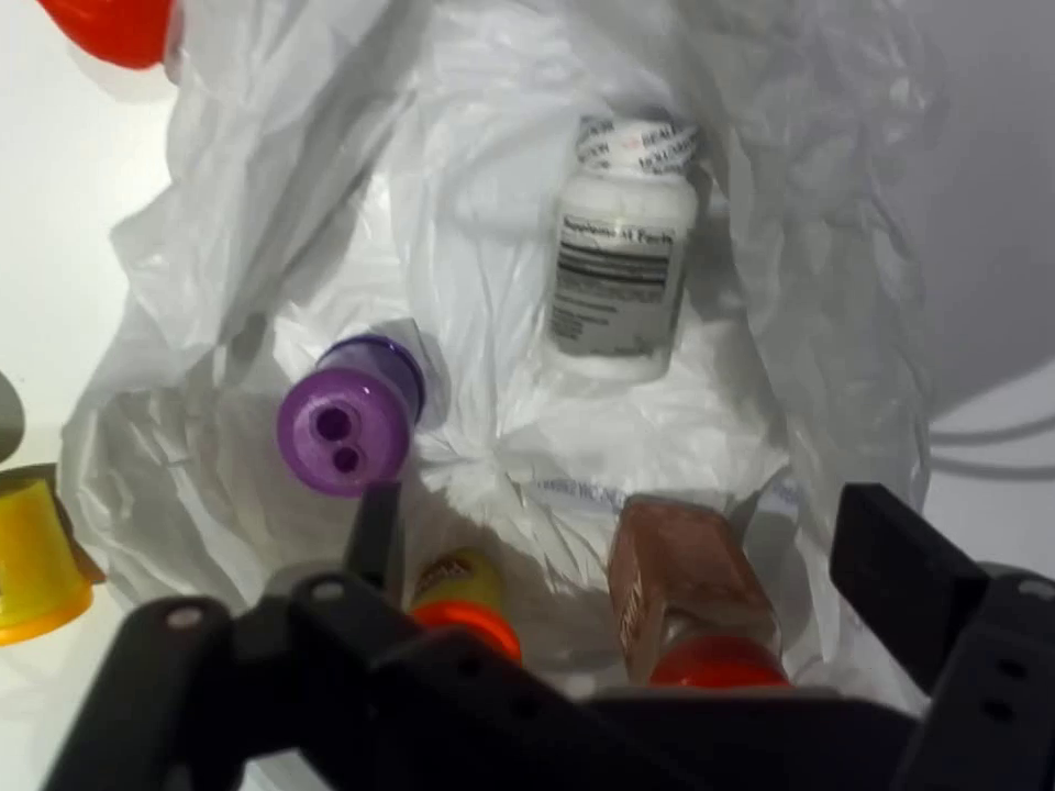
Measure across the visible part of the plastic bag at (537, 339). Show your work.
True span ≈ 24.5 cm
Edges: (120, 326), (915, 351)
Apparent span = √((915 − 120)² + (351 − 326)²) = 795 px
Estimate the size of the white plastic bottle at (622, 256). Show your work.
True span ≈ 8.3 cm
Edges: (610, 380), (637, 119)
Apparent span = √((637 − 610)² + (380 − 119)²) = 262 px
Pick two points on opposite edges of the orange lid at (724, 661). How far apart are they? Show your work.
True span ≈ 3.4 cm
Edges: (659, 661), (777, 661)
Apparent span = 777 − 659 = 118 px
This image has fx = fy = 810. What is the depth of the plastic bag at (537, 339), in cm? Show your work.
Distance from the camera = focal length × true span / apparent span = 810 × 24.5 / 795 = 25.0 cm
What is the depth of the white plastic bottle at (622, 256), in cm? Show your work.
Distance from the camera = focal length × true span / apparent span = 810 × 8.3 / 262 = 25.7 cm
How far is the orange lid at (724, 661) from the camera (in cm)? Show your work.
Distance from the camera = focal length × true span / apparent span = 810 × 3.4 / 118 = 23.3 cm
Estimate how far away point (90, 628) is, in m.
0.37
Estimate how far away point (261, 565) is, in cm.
24.0
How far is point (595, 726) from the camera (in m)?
0.08
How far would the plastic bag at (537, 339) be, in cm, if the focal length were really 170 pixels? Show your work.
Distance from the camera = focal length × true span / apparent span = 170 × 24.5 / 795 = 5.2 cm
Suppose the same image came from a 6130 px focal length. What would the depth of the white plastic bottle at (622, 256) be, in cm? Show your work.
Distance from the camera = focal length × true span / apparent span = 6130 × 8.3 / 262 = 194.2 cm
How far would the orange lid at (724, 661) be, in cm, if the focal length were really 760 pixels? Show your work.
Distance from the camera = focal length × true span / apparent span = 760 × 3.4 / 118 = 21.9 cm
